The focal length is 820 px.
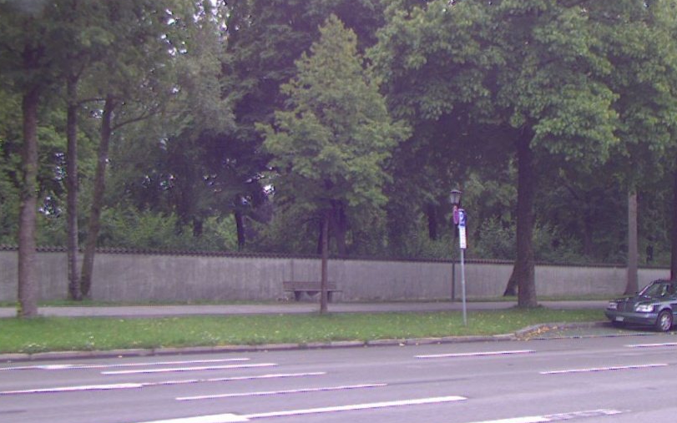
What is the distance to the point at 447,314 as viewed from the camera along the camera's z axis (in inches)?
865

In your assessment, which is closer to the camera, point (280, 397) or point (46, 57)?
point (280, 397)

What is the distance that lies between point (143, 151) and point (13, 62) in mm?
19364

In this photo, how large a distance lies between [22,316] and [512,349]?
10153 millimetres

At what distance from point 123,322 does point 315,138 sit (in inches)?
259

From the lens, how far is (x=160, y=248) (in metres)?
30.8

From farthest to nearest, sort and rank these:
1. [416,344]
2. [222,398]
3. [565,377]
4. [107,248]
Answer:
[107,248]
[416,344]
[565,377]
[222,398]

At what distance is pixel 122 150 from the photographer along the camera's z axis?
3618 centimetres

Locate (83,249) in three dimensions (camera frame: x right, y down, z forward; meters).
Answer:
(-8.29, 1.20, 26.45)

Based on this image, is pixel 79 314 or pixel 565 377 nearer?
pixel 565 377

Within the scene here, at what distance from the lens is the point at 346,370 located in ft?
38.6

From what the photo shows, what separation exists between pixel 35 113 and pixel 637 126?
1622cm

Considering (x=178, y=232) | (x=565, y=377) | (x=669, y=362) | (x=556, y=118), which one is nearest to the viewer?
(x=565, y=377)

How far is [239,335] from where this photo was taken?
1665 centimetres

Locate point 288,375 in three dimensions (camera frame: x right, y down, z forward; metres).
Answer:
(-0.69, 2.15, 11.09)

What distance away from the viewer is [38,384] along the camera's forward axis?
1000cm

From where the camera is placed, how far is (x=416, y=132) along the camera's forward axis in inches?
952

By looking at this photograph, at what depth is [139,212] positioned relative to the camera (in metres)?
30.6

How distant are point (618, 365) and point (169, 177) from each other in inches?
1085

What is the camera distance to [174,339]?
1586 centimetres

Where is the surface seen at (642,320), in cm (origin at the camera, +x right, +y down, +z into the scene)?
(912, 318, 2483)

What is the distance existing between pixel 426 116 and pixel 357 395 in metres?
16.1

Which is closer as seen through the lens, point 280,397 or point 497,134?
point 280,397
